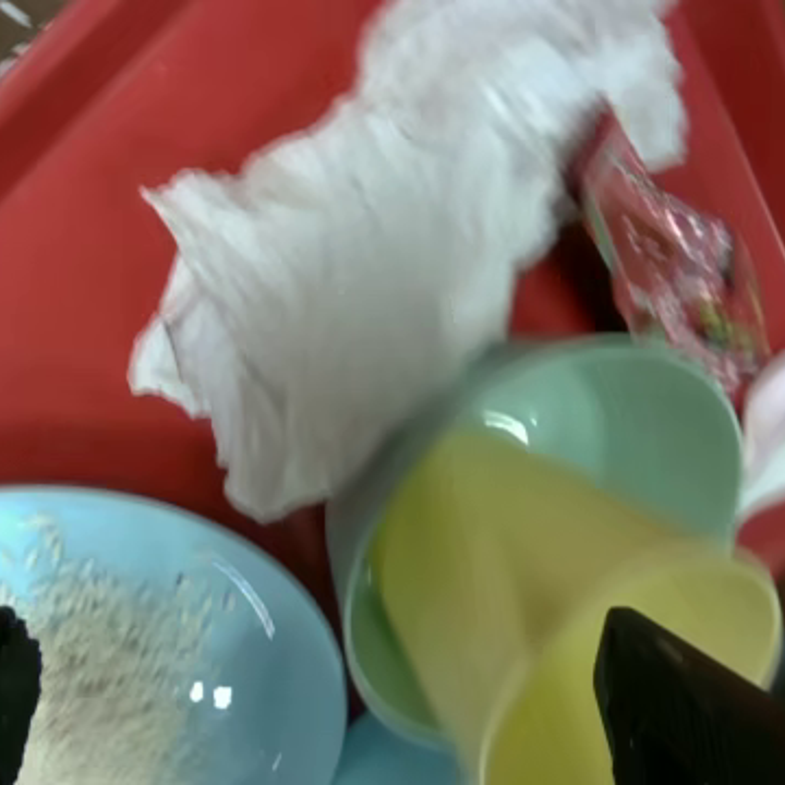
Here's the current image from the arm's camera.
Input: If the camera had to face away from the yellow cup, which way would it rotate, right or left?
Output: left
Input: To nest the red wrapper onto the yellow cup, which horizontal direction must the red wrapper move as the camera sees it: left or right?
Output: left
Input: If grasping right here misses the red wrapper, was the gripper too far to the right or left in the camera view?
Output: left
